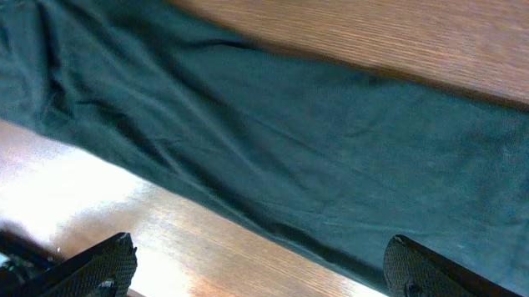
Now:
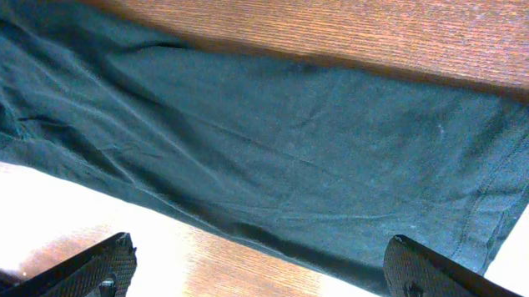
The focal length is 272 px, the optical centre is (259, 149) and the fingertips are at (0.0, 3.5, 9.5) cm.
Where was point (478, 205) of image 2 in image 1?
out of view
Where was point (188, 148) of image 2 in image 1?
[240, 146]
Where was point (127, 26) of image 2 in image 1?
[193, 23]
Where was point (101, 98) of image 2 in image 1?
[160, 89]
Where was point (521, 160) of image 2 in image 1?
out of view
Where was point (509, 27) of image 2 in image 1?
out of view
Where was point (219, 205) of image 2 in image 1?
[263, 205]
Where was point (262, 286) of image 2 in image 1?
[293, 289]
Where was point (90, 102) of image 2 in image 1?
[148, 92]
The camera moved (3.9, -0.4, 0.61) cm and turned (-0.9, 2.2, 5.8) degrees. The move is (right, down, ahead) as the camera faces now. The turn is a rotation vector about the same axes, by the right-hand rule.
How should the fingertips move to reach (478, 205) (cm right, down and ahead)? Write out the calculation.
Match in image 1: out of view, so can't triangulate
Depth by eye ≈ 21.1 cm
Right of the camera ≈ 17.2 cm
Down from the camera ≈ 4.4 cm
Offset = (right, down, depth) - fingertips = (17.2, 4.4, 21.1) - (0.0, 3.5, 9.5) = (17.2, 0.9, 11.6) cm
If I closed now, would that point be between the fingertips? no
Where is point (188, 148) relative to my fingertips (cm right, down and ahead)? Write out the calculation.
Match in image 1: (240, 146)
Lens distortion: small
Without the rotation = (240, 146) rotated by (0.9, -2.2, -5.8) degrees = (229, 144)
Shift in x = 229 - 188 = 41 px
Pixels from centre = 229 - 259 = -30 px
Depth = (focal length * move right - pixels from centre * move ahead) / shift = (272 * 3.9 - (-30) * 0.61) / 41 = (1060.8 - (-18.3)) / 41 = 1079.1 / 41 = 26.3 cm
Right of the camera = (x - centre x) * depth / focal length = (188 - 259) * 26.3 / 272 = -6.9 cm
Down from the camera = (y - centre y) * depth / focal length = (148 - 149) * 26.3 / 272 = -0.1 cm
Offset = (right, down, depth) - fingertips = (-6.9, -0.1, 26.3) - (0.0, 3.5, 9.5) = (-6.9, -3.6, 16.8) cm
If I closed now, would that point be between the fingertips? no
